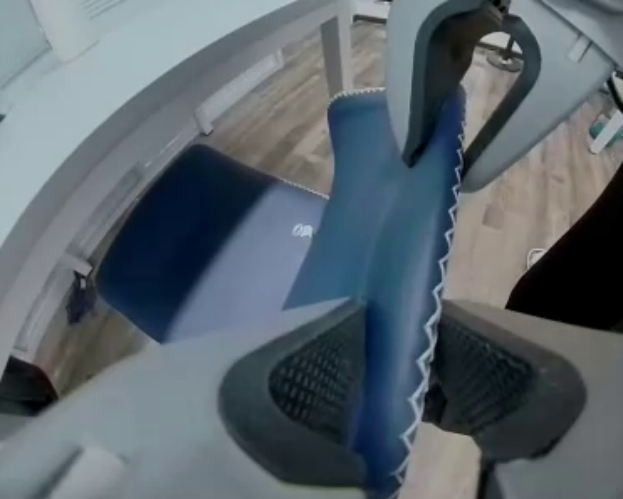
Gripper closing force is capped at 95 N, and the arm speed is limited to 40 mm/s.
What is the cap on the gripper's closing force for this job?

95 N

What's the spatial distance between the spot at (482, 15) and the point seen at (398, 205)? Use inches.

4.0

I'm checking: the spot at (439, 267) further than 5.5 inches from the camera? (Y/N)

N

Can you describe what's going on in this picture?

Grey gripper jaws with dark, textured pads are holding the edge of a blue, smooth-looking piece with pale zigzag stitching along its border. Another dark blue panel with a small white mark lies beyond it, next to a white table-like structure. The floor below has a wood-plank look, and a black shape is visible at the right.

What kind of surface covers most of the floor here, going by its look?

Wood

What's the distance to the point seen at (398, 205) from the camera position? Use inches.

4.8

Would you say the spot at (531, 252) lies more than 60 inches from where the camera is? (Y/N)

N

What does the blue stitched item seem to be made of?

Leather

